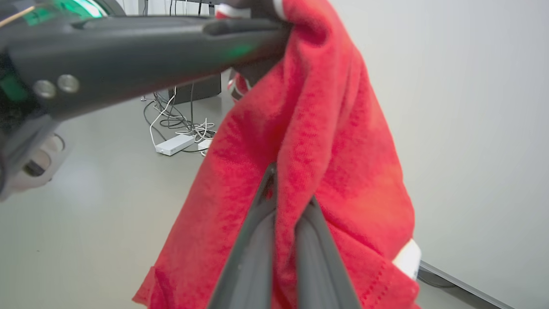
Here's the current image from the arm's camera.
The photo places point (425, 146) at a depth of 55.6 cm.
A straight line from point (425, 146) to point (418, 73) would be 17.1 cm long.
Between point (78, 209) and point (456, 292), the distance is 128.1 cm.
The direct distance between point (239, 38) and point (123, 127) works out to 172.2 cm.
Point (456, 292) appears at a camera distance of 65.0 cm.
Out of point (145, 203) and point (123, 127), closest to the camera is point (145, 203).
